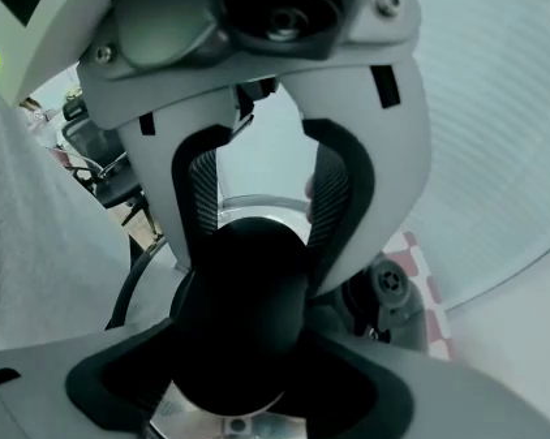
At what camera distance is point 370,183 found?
0.250 feet

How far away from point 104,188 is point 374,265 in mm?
1494

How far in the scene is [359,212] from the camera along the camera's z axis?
0.09 m

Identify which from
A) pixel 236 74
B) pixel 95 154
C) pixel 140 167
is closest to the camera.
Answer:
pixel 236 74

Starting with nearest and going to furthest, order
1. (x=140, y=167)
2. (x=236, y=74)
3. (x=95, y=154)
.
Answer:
(x=236, y=74)
(x=140, y=167)
(x=95, y=154)

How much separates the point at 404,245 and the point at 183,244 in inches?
18.95

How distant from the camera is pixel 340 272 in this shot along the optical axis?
0.11 m

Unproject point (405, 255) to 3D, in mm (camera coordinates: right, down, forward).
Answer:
(288, 75, 403)

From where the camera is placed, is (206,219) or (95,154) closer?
(206,219)

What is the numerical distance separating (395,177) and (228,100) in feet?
0.22

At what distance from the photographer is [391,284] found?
0.12 meters

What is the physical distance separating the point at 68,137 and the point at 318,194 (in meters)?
1.87

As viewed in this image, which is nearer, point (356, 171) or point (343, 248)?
point (356, 171)

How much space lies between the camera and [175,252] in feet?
0.35

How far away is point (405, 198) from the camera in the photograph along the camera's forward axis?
78 millimetres

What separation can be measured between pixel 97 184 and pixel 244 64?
1.60 m

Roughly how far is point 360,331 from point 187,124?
154mm

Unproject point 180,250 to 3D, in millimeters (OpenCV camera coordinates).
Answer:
(-55, 18, 106)

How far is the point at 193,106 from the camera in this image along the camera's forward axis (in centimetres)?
6.3

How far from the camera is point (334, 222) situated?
0.328ft

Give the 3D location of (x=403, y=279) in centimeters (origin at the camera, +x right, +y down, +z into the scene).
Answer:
(8.8, 3.9, 12.3)

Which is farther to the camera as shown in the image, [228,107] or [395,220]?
[395,220]

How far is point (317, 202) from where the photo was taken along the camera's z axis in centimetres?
12.0
